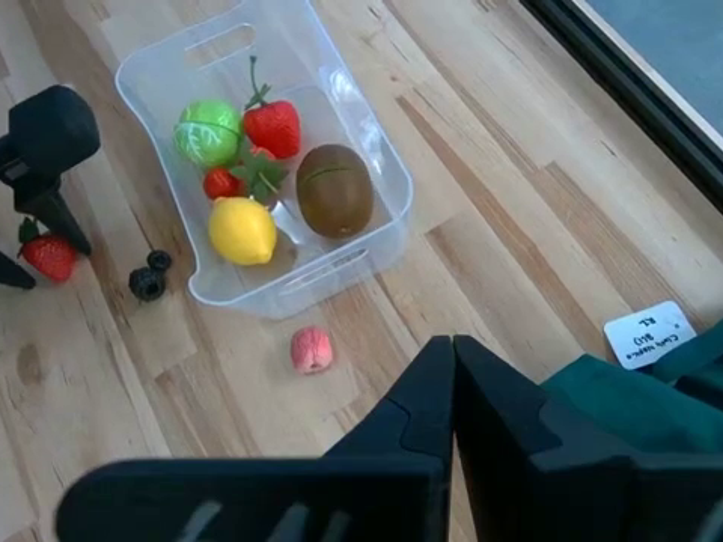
(1) Sorting detections by x descending, would the green ball come after or before an object sitting exactly at the image centre?
Solution: After.
(2) In this photo, which edge of the kiwi faces toward the green ball: right or left?
Solution: Left.
(3) Which of the lemon or the green ball has the larger y coordinate if y increases upward in the image?
Solution: The green ball.
